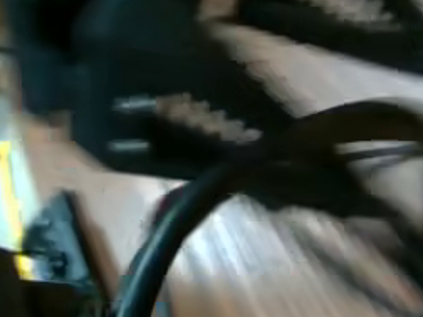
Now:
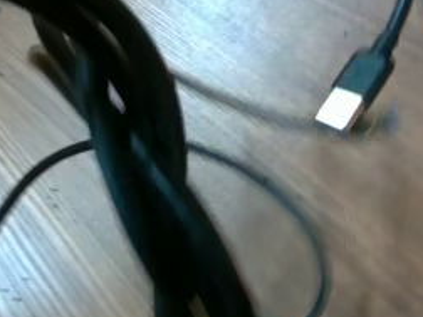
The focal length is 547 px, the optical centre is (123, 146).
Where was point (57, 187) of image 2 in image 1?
hidden
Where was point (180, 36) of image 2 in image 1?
out of view
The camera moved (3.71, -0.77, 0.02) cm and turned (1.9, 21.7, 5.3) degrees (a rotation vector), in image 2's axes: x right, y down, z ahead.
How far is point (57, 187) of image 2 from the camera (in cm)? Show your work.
Same point in image 1: hidden, so can't triangulate
Estimated depth ≈ 42.5 cm
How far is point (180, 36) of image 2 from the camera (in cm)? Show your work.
Same point in image 1: out of view, so can't triangulate
Estimated depth ≈ 40.1 cm
